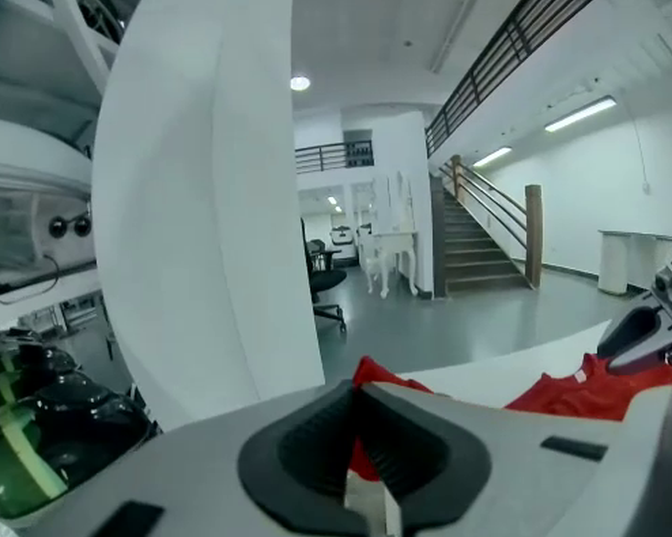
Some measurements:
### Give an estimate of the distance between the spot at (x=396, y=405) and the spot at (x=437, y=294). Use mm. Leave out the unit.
2318

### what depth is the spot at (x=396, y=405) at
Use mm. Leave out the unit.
75

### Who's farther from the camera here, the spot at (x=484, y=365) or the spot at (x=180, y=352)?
spot at (x=484, y=365)

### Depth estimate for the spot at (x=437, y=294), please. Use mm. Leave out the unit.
2104

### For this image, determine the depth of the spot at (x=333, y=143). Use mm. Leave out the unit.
5167

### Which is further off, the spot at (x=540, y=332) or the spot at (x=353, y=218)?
spot at (x=353, y=218)

